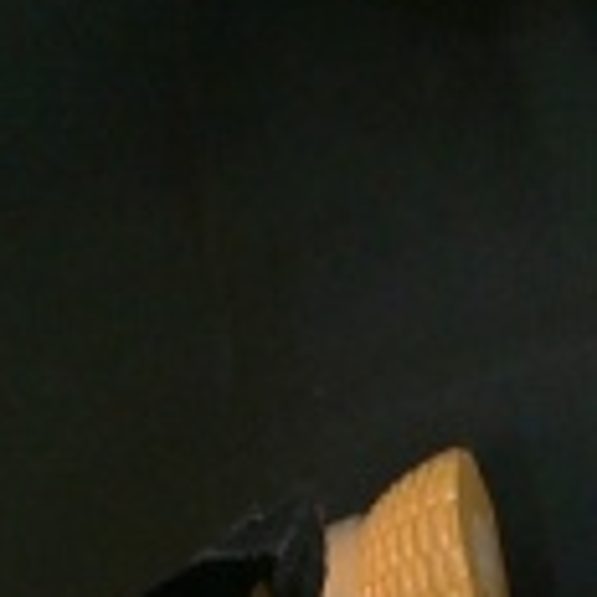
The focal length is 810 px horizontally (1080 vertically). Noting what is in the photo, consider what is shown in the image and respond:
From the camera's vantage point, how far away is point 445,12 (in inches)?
8.73

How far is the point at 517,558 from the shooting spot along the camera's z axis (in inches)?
7.23

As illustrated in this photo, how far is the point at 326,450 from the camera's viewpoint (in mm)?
204

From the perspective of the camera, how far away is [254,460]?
210 millimetres
